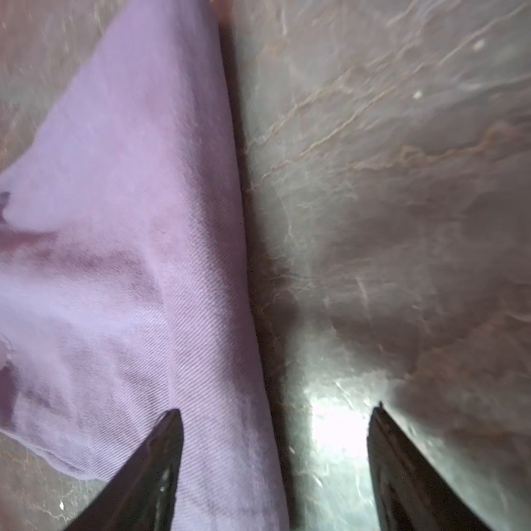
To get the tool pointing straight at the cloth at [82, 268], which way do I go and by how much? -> Left 10.6 cm; up 1.0 cm.
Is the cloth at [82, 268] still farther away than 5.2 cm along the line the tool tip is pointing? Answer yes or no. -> Yes.
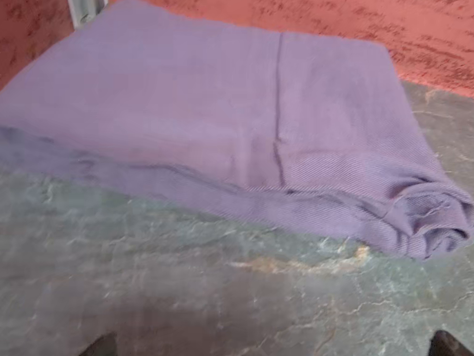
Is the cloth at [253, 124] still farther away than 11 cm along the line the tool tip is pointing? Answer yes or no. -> Yes.
